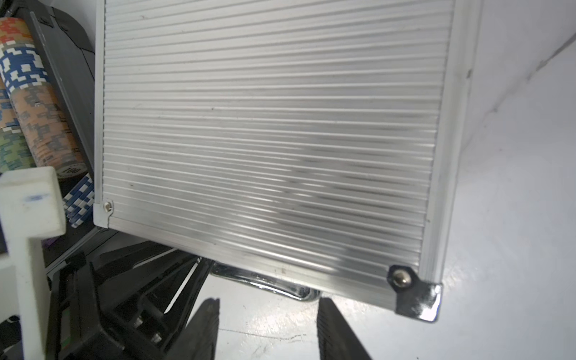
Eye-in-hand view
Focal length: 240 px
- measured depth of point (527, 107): 14.1 centimeters
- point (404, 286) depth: 10.1 centimeters
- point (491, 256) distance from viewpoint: 15.2 centimeters
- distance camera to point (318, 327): 9.8 centimeters
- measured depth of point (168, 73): 12.7 centimeters
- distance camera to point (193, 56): 12.1 centimeters
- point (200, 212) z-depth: 12.8 centimeters
